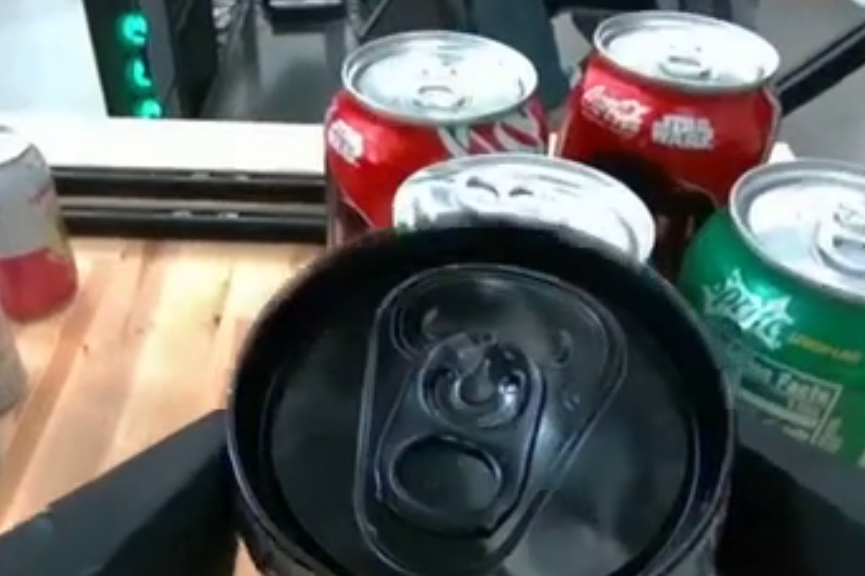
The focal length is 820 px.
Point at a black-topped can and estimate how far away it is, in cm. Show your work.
Pixel: (484, 428)
Edges: (236, 486), (727, 486)
Apparent size = 727 - 236 = 491 px
Actual size ~ 5.2 cm
Depth = focal length * actual size / apparent size = 820 * 5.2 / 491 = 8.7 cm
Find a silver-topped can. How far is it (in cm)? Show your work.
Pixel: (539, 188)
Edges: (407, 182), (647, 216)
Apparent size = sqrt((647 - 407)**2 + (216 - 182)**2) = 242 px
Actual size ~ 5.3 cm
Depth = focal length * actual size / apparent size = 820 * 5.3 / 242 = 18.0 cm
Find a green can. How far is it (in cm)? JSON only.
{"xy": [843, 264], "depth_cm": 17.1}
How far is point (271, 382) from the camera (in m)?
0.098
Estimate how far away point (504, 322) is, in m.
0.100
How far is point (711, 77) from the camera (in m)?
0.234
